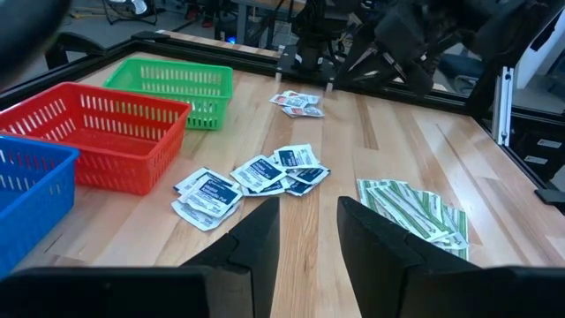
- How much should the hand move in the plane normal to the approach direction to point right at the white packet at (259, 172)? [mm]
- Left by 39mm, down by 70mm
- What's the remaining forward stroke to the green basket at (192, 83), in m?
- 0.368m
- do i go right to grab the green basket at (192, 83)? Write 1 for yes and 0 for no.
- 0
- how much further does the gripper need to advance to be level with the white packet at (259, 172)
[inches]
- 8.3in
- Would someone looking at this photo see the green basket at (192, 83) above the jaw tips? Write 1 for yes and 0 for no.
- 1
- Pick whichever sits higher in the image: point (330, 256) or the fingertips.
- The fingertips
